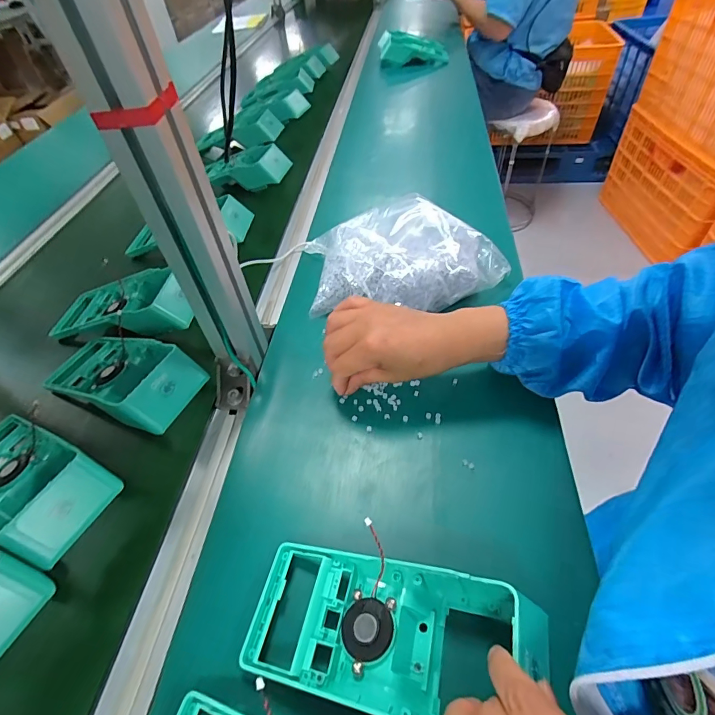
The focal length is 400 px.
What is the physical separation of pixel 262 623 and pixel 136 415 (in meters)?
0.211

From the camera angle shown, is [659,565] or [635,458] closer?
[659,565]

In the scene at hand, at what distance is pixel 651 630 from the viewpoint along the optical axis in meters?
0.173

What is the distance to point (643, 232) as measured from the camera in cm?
164.7

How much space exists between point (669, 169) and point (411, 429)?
175.9 cm

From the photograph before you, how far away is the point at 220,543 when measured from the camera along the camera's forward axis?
34.3 cm

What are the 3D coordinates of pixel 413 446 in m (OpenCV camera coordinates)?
(0.051, 0.082, 0.371)

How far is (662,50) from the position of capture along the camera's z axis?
1.467 m

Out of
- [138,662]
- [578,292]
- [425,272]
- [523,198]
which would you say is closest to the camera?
[138,662]

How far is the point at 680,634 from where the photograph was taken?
167 millimetres

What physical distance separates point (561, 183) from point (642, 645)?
239.0 cm

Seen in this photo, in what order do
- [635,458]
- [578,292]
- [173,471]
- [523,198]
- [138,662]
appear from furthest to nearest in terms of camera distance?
[523,198]
[635,458]
[173,471]
[578,292]
[138,662]

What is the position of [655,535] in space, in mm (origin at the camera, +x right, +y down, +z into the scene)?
(136, 81, 184)

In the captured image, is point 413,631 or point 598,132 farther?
point 598,132

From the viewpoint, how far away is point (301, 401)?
40.9 cm

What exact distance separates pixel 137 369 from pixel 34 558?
0.619 ft

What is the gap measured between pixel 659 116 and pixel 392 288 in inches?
70.04

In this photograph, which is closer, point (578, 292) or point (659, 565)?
point (659, 565)

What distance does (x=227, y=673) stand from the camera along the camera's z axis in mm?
271

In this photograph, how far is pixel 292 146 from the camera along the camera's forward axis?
0.774 metres

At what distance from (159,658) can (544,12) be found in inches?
72.48

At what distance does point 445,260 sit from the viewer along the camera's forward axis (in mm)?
473

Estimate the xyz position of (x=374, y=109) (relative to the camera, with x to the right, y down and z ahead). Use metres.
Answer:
(0.049, -0.708, 1.154)
